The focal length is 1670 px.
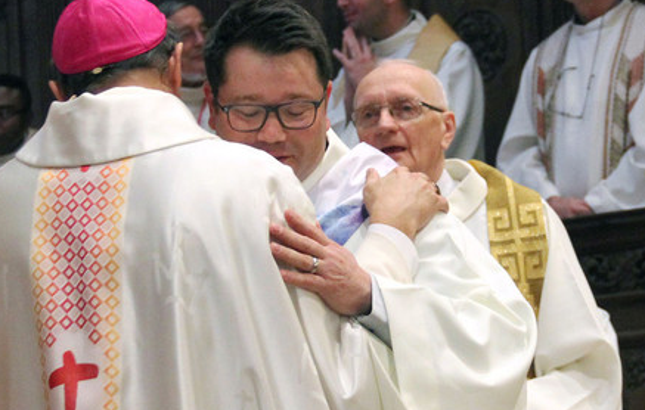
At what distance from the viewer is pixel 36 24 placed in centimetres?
994

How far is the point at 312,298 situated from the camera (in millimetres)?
3082

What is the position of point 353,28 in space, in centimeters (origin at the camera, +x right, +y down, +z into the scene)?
(16, -88, 838)

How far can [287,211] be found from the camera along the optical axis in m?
3.08

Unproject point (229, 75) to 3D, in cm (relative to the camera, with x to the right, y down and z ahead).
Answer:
(-20, -27, 357)

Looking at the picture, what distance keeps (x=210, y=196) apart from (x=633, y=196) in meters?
4.53

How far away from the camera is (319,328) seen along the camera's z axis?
3.08 m

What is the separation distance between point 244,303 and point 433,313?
45 cm

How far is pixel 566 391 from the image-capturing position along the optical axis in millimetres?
4052

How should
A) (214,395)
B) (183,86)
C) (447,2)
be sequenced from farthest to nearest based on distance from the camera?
(447,2), (183,86), (214,395)

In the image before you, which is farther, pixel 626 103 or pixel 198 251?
pixel 626 103

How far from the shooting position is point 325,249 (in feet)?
10.1

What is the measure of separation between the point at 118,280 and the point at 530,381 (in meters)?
1.35

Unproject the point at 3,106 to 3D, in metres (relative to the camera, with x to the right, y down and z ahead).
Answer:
(-1.61, -0.50, 8.50)

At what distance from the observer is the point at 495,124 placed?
8785 mm

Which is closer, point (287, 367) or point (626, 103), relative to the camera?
point (287, 367)

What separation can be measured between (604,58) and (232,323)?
5.11 m

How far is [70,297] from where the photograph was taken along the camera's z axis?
308cm

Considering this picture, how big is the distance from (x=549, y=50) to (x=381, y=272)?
196 inches

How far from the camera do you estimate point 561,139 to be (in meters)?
7.75

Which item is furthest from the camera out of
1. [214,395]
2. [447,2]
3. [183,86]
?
[447,2]

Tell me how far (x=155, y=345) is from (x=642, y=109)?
4.88m

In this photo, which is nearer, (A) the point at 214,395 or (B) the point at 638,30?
(A) the point at 214,395
